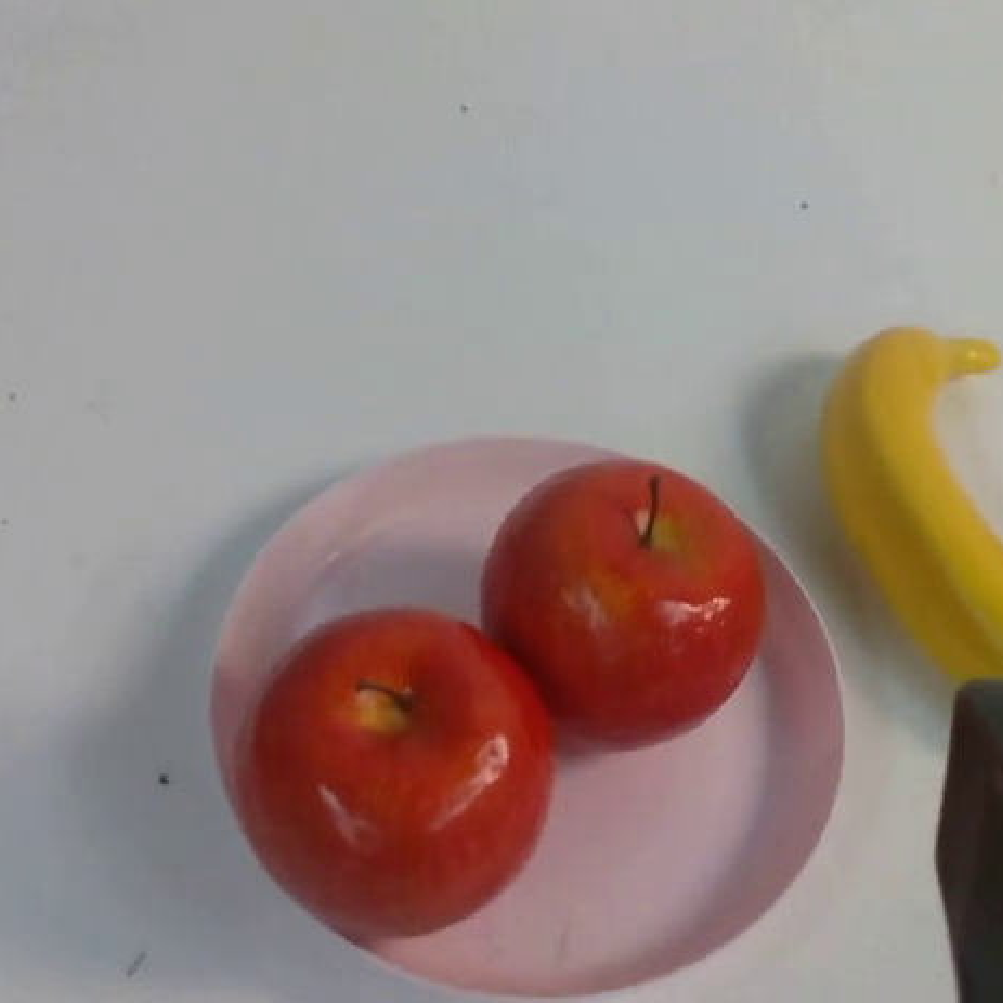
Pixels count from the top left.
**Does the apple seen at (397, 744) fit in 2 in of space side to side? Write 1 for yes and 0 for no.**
0

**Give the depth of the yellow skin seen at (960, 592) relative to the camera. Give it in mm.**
392 mm or so.

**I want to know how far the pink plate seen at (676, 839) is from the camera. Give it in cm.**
It's 37.1 cm away.

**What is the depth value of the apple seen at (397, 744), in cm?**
Its depth is about 30.3 cm.

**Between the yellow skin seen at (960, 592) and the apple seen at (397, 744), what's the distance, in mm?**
Somewhere around 183 mm.

